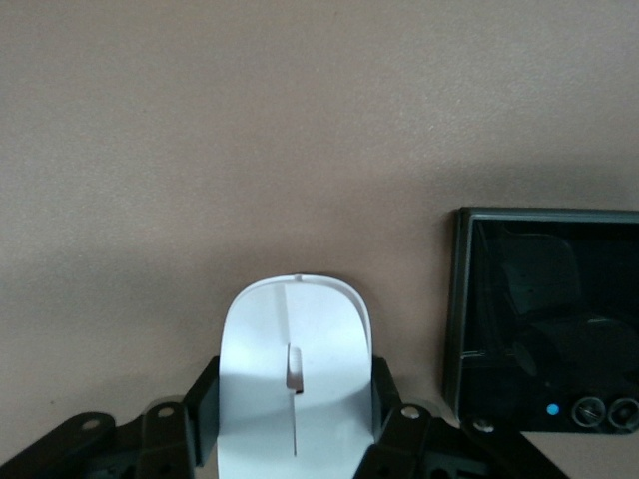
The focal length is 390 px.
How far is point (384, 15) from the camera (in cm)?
13.7
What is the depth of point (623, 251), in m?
0.133
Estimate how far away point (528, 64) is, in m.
0.138
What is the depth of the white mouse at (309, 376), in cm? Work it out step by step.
Actual size ≈ 5.3 cm
Opposite edges: (220, 376), (370, 376)
Size in the image = 370 − 220 = 150 px
Distance = focal length × actual size ÷ size in the image = 390 × 5.3 ÷ 150 = 13.8 cm
